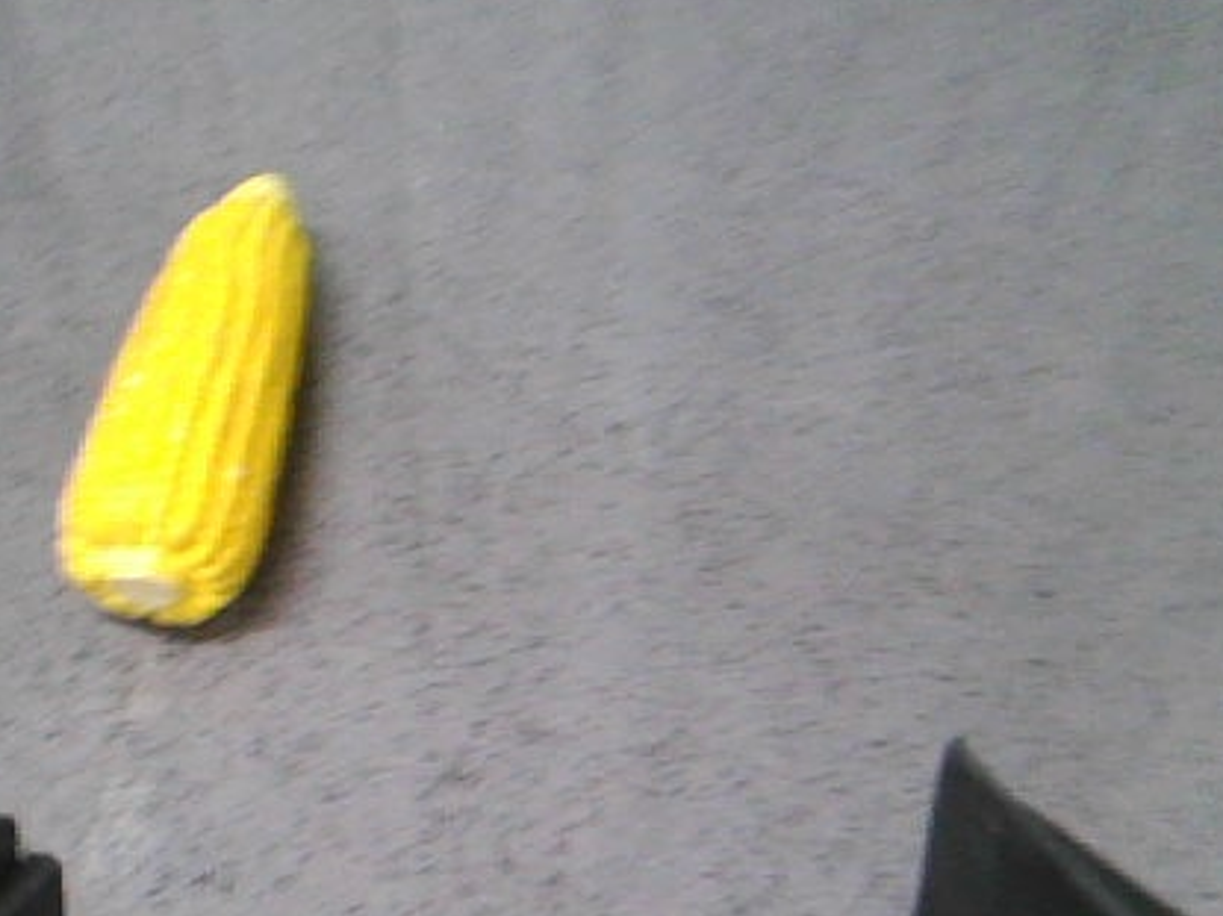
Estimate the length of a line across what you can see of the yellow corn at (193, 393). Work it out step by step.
Physical span ≈ 4.9 cm
Edge pixels: (113, 367), (287, 425)
Span in the image = √((287 - 113)² + (425 - 367)²) = 183 px
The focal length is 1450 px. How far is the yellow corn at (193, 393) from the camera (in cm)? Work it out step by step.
Distance from the camera = focal length × physical span / span in the image = 1450 × 4.9 / 183 = 38.8 cm
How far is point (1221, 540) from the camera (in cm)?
40.7
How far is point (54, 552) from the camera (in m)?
0.402
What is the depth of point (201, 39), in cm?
60.1
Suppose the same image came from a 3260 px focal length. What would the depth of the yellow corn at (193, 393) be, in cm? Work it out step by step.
Distance from the camera = focal length × physical span / span in the image = 3260 × 4.9 / 183 = 87.3 cm
